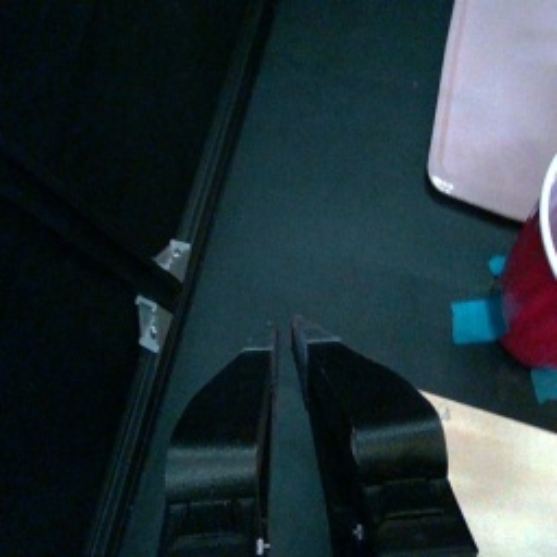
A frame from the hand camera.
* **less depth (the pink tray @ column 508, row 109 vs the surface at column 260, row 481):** the surface at column 260, row 481
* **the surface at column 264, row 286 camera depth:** 11.7 in
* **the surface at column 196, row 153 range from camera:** 12.9 in
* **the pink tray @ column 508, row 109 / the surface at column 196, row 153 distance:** 11.0 in
